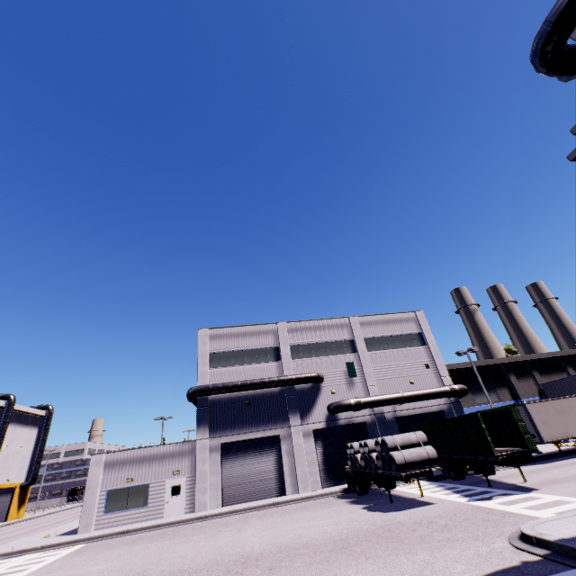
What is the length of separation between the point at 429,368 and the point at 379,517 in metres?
19.7

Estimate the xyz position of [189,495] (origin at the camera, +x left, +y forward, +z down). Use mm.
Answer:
(7640, 22328, 16083)

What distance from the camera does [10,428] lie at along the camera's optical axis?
45.3 meters

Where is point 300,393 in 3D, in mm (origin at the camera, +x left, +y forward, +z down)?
(-1146, 27156, 9971)

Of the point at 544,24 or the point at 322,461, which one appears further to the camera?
the point at 322,461

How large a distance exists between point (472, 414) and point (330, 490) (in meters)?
12.8

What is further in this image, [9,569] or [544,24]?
[9,569]

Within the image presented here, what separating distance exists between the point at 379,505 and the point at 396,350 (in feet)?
55.9

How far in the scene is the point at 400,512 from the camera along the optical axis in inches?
531

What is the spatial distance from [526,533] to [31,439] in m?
68.4

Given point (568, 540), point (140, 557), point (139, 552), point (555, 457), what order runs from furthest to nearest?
point (555, 457), point (139, 552), point (140, 557), point (568, 540)

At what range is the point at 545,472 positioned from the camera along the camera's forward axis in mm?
17156

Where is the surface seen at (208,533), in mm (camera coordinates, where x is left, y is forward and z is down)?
(4315, 15602, 13286)

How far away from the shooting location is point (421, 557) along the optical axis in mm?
8195

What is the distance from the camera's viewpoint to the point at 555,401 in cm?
2238

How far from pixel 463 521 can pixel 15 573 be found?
66.3 ft

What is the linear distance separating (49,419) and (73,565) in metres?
51.5

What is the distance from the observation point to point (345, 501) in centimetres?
1825

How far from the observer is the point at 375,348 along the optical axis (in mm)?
30516

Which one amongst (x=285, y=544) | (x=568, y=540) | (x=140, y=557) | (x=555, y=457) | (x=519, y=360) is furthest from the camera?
(x=519, y=360)

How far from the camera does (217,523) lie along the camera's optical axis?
17922 mm

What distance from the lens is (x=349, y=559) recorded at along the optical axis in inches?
350

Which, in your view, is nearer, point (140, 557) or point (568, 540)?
point (568, 540)
